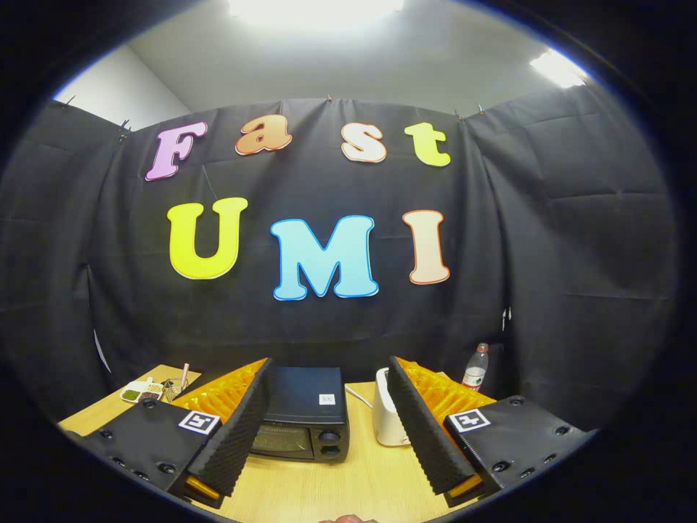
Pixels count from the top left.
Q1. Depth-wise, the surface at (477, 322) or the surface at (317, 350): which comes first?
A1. The surface at (317, 350)

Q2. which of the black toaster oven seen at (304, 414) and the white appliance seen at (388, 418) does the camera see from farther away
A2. The white appliance

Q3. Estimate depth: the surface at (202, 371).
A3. 24 inches

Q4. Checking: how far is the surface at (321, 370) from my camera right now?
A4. 18 inches

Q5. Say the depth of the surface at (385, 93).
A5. 37 inches

